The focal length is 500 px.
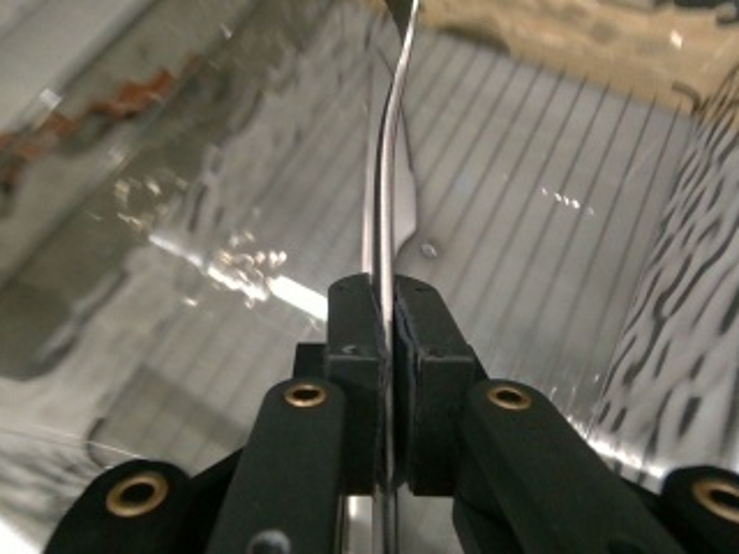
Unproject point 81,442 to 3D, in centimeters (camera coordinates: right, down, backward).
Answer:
(-10.0, 5.7, -16.6)

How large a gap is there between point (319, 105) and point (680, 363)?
0.172m

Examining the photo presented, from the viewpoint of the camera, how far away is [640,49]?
8.75 inches

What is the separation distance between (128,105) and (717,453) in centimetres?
18.2

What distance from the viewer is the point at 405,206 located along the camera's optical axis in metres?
0.209

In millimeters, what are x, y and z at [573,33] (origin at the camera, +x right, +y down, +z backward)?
(90, -108, -229)

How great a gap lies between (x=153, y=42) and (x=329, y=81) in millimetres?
93

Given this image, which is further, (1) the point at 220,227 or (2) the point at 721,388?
(1) the point at 220,227

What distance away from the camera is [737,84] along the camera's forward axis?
206mm

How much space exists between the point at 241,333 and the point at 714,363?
5.59 inches

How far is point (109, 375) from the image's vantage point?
0.579 ft

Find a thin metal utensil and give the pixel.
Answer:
[389,148]

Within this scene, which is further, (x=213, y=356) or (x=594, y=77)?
(x=594, y=77)

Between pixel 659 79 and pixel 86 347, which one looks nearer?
pixel 86 347

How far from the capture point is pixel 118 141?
0.163 meters

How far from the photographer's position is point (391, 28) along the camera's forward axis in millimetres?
251

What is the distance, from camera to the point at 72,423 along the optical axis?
168 millimetres

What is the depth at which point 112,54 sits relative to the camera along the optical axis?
145mm
